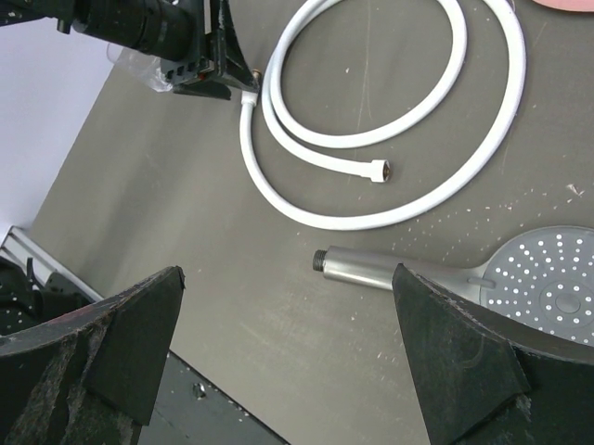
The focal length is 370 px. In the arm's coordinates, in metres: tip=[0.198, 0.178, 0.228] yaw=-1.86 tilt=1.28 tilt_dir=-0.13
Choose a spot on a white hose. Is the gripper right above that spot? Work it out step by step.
White hose: at (273, 106)
Where the gripper would land: (398, 325)
Offset right in the image: about -0.129 m
Offset up in the image: about 0.278 m
Image right, in the arm's axes = (cos(yaw), sin(yaw)) = (cos(-1.86), sin(-1.86)) = (-0.285, -0.958)
Image up, in the arm's axes = (-sin(yaw), cos(yaw)) = (0.958, -0.285)
Move = offset right * image right + offset up * image up = -0.129 * (-0.285, -0.958) + 0.278 * (0.958, -0.285) = (0.303, 0.044) m
New position = tip + move = (0.198, 0.178) + (0.303, 0.044) = (0.501, 0.222) m
Length of the move = sqrt(0.303^2 + 0.044^2) = 0.306 m
Lined up (within 0.02 m)? 0.306 >= 0.02, so no
